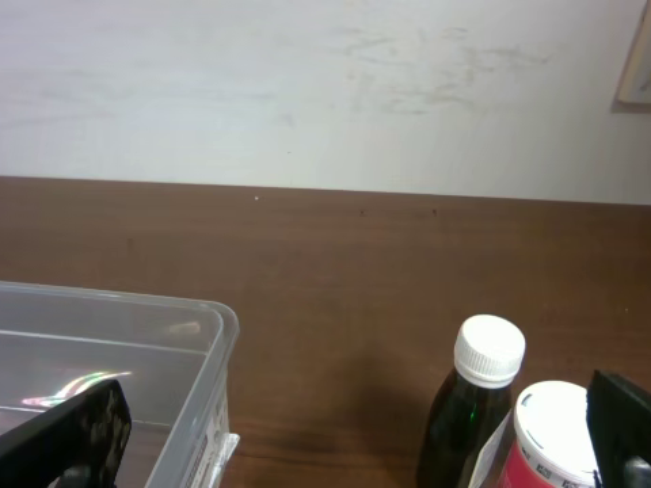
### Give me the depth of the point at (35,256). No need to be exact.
About 46 centimetres

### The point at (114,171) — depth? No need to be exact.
About 63 centimetres

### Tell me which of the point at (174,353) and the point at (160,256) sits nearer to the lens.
The point at (174,353)

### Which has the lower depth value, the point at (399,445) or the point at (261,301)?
The point at (399,445)

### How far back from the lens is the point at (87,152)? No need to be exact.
About 62 centimetres

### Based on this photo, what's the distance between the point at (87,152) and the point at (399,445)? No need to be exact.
About 57 centimetres

